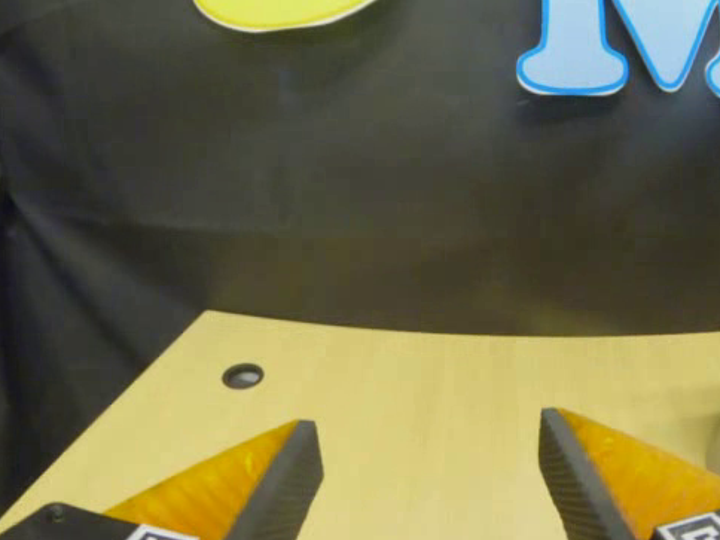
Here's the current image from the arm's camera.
Of the two, point <411, 40> and point <537, 513>, which is closest to the camera?

point <537, 513>

Distance of point <121, 164> relative to point <180, 423>?

about 16.7in

Is point <435, 408> nearer the camera than point <75, 189>, or is it the reverse?

point <435, 408>

Tell me the distance from the viewpoint to point <121, 164>.

about 25.3in

Depth to point <591, 82>, please.

about 17.0in

the camera and point <180, 423> less than 9.4in apart? True or false?

false

